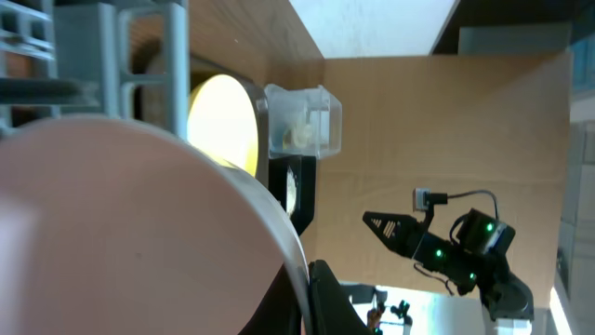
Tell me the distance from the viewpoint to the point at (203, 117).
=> 14.0 in.
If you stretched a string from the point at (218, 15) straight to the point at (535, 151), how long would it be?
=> 40.4 in.
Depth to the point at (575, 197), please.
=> 85.2 in.
